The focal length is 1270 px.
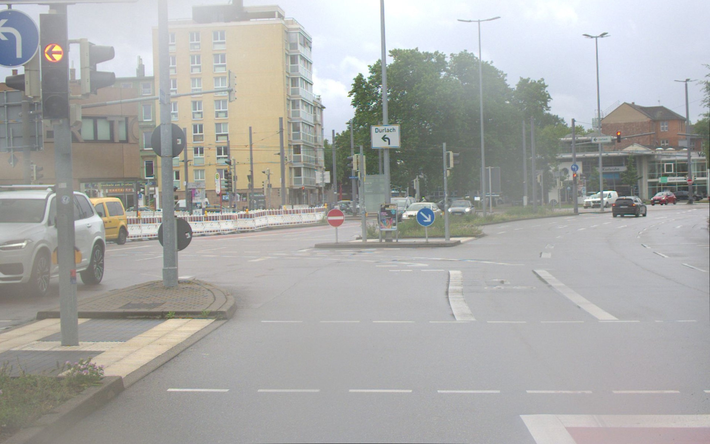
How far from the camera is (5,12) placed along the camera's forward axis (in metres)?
13.1

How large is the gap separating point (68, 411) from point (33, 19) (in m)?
5.72

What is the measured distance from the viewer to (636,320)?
1618cm

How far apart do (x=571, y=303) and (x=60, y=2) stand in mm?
9259

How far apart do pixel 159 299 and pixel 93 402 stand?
941 centimetres

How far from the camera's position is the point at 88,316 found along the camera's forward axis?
1622 centimetres

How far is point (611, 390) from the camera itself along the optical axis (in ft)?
33.8

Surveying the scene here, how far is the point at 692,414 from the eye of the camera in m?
9.01

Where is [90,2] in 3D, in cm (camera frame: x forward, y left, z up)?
(1309, 271, 221)

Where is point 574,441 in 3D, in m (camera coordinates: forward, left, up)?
(8.13, -1.43, -1.43)

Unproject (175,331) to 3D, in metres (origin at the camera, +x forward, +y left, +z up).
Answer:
(14.71, 2.06, -1.32)

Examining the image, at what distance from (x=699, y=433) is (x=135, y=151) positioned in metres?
59.4

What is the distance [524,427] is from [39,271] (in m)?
13.7

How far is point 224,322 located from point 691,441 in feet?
28.6

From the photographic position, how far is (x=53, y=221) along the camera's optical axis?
2176cm

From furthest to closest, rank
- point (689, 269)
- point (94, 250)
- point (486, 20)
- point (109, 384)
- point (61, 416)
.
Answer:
point (486, 20) → point (689, 269) → point (94, 250) → point (109, 384) → point (61, 416)

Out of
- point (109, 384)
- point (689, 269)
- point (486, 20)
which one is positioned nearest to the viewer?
point (109, 384)

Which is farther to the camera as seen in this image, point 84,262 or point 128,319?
point 84,262

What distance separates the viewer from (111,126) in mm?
65325

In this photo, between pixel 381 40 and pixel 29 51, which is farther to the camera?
pixel 381 40

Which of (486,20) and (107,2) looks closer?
(107,2)

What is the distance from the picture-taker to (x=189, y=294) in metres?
19.0

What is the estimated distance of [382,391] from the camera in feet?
33.5
